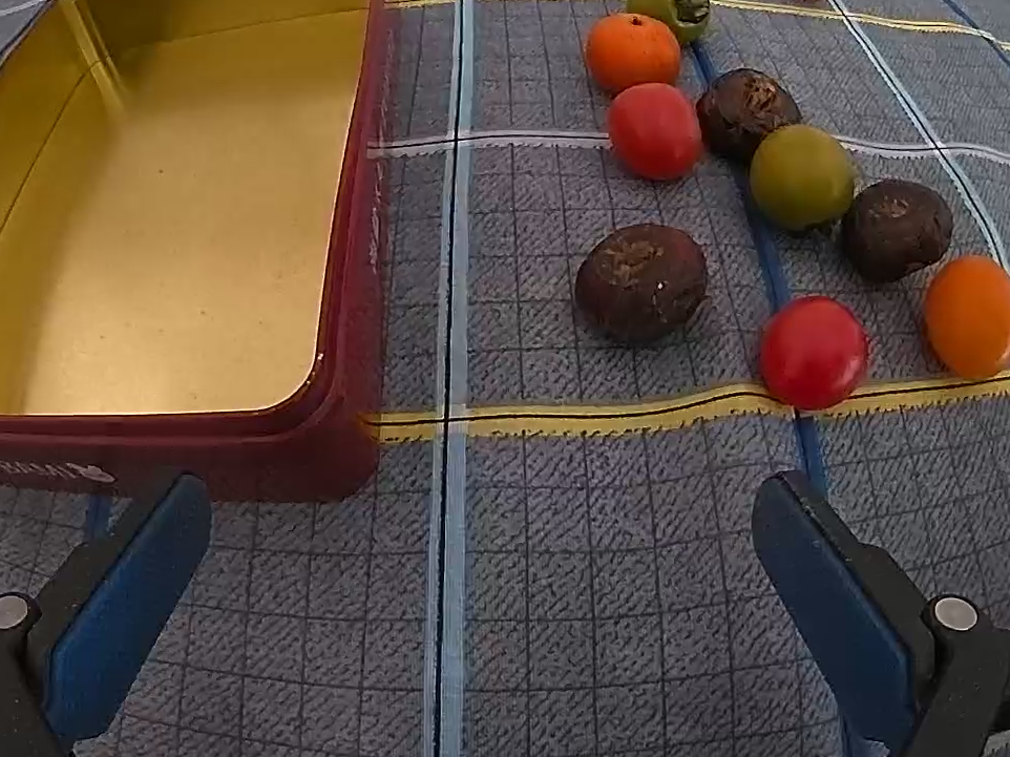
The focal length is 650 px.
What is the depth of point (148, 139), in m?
0.25
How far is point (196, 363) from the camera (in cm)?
18.4
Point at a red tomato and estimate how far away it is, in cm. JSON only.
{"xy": [654, 125], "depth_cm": 20.0}
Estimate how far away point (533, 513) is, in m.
0.15
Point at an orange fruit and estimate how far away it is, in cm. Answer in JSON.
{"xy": [975, 315], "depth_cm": 15.1}
